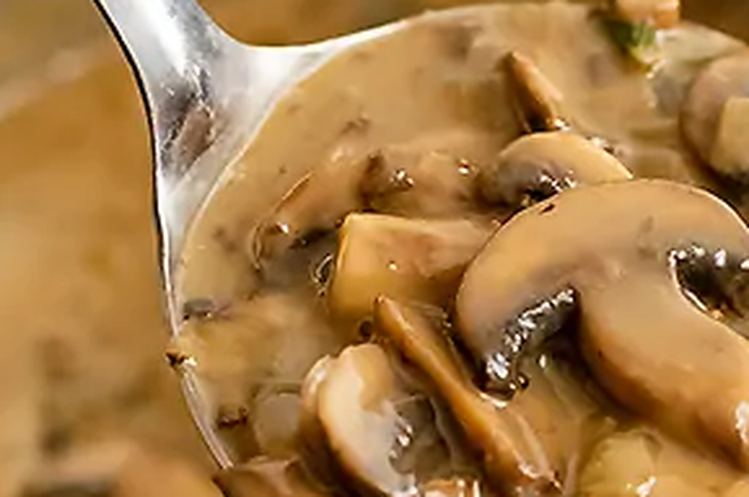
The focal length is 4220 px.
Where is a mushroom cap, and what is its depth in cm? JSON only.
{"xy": [597, 257], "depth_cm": 44.1}
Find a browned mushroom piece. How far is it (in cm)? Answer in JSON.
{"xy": [646, 317], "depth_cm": 43.7}
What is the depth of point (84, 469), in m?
0.537
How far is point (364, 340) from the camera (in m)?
0.448
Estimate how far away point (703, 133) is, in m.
0.472
